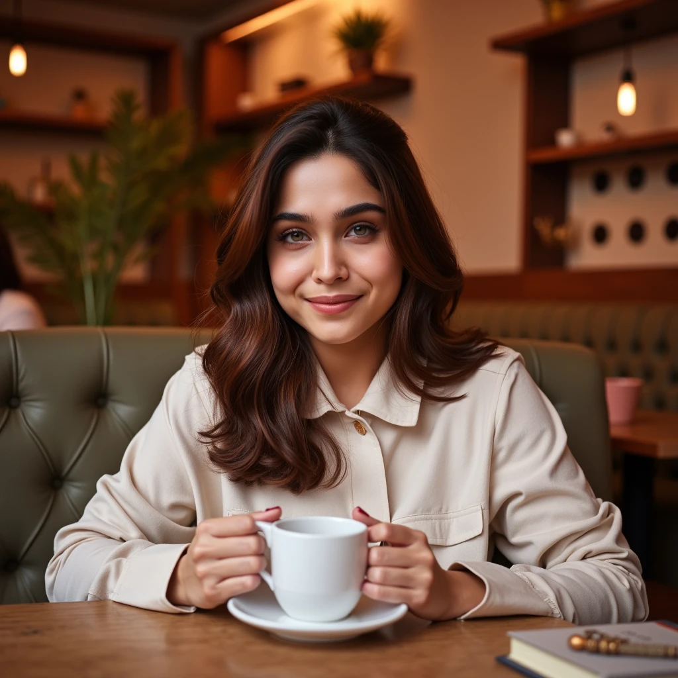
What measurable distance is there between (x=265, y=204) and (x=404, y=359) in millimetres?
331

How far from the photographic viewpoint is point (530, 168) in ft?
15.0

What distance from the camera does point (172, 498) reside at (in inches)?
51.9

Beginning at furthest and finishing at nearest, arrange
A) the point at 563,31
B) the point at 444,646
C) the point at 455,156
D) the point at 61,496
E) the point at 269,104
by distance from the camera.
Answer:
the point at 269,104, the point at 455,156, the point at 563,31, the point at 61,496, the point at 444,646

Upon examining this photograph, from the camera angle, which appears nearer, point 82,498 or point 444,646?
point 444,646

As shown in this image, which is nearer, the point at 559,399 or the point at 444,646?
the point at 444,646

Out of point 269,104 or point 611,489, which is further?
point 269,104

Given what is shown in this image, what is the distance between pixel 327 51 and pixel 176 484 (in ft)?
18.1

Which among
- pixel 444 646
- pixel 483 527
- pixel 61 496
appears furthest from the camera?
pixel 61 496

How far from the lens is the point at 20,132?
6883mm

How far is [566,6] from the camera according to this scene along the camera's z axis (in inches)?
167

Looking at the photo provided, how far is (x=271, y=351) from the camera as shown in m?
1.39

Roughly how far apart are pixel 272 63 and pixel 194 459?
6219 millimetres

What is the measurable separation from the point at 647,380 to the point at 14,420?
2776mm

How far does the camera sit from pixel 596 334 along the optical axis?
12.6 ft

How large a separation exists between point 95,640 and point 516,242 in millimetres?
4295

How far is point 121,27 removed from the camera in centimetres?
723

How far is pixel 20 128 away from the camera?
6.86 m

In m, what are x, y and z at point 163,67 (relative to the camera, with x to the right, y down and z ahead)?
(-1.45, -2.25, 7.29)

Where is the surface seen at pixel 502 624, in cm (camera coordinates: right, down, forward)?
(18, 31, 97)

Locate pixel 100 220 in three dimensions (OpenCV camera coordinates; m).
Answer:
(-1.21, -0.60, 4.48)

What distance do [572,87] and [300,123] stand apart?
3.65 meters

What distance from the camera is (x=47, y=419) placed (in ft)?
5.07
